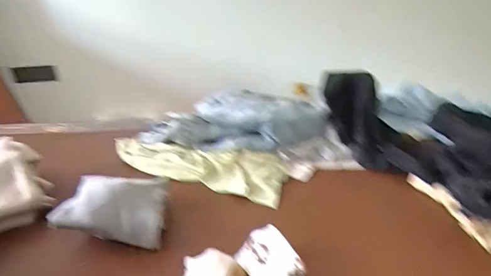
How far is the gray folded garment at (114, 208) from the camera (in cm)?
65.2
